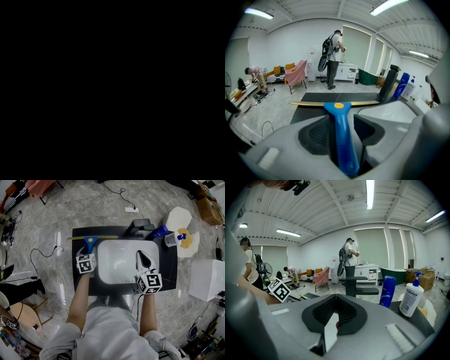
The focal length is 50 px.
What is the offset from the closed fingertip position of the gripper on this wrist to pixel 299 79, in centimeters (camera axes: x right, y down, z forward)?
(-112.1, -32.0, 116.1)

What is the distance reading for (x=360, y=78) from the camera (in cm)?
225.8

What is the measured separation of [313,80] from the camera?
6.472ft

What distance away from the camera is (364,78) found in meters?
2.139

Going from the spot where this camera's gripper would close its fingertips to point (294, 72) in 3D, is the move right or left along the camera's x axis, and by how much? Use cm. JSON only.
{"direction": "left", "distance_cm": 112.5}

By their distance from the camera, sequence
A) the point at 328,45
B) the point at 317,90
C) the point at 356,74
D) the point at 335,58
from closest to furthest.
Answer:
the point at 328,45
the point at 335,58
the point at 317,90
the point at 356,74

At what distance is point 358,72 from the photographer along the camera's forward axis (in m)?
2.194

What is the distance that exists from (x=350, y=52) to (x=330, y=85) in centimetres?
178.0

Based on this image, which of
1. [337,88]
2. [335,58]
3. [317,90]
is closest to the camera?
[335,58]

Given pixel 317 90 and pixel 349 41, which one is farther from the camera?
pixel 349 41

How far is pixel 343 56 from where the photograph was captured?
2104 mm

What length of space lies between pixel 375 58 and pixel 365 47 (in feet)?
2.824

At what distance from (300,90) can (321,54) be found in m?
1.582

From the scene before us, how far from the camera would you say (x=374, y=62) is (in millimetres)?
2422

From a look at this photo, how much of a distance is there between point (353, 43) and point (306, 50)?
1994 millimetres

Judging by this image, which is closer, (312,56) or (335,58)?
(335,58)

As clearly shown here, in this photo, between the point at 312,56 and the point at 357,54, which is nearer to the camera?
the point at 312,56

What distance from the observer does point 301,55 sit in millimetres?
1679

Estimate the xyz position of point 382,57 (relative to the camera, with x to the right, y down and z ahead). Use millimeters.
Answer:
(2449, -1824, 2246)

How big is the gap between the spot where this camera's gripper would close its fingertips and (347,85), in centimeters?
190.1

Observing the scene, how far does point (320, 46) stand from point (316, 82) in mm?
1459

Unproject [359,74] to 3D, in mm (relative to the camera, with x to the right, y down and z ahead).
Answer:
(864, -687, 2219)

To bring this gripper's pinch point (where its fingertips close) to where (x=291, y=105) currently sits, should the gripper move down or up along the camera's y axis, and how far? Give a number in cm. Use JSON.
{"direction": "down", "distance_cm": 30.3}

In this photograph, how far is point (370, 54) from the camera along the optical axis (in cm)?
211.6

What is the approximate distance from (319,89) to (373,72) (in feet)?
9.709

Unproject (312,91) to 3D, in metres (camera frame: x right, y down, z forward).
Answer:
(-0.793, 0.060, 1.428)

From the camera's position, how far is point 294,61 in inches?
66.97
